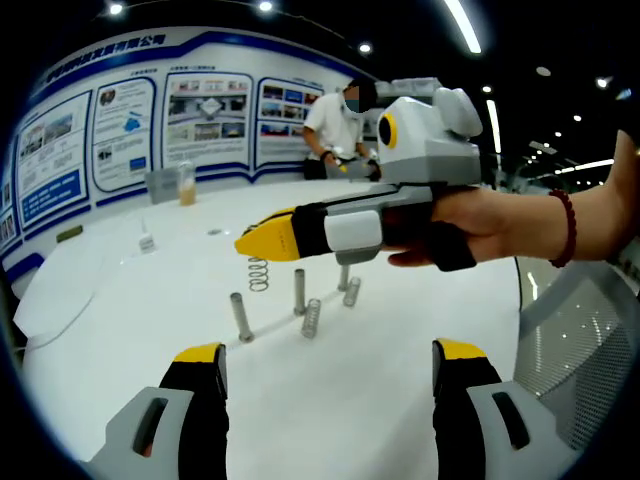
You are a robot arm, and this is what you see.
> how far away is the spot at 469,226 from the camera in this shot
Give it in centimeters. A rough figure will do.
12 cm.
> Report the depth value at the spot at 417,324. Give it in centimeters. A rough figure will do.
23 cm.
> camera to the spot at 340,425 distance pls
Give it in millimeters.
120 mm.
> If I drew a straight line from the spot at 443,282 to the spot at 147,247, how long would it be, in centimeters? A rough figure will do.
58 cm.
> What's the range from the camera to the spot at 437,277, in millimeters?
329 mm.
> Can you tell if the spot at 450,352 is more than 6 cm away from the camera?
Yep.
